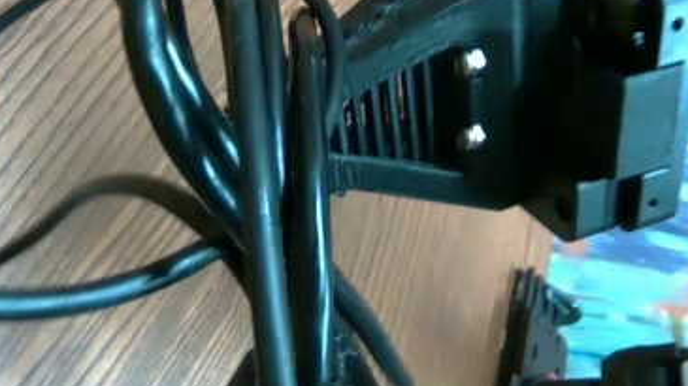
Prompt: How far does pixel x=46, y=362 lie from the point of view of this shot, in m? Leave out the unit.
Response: 0.302

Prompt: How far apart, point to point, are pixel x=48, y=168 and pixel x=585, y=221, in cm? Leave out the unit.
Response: 28.0

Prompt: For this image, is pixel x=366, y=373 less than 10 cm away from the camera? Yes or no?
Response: Yes.

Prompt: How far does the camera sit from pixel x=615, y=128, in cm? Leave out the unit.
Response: 14.5

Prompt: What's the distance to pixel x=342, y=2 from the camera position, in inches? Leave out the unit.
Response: 22.1

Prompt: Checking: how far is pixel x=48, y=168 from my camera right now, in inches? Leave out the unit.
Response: 12.8

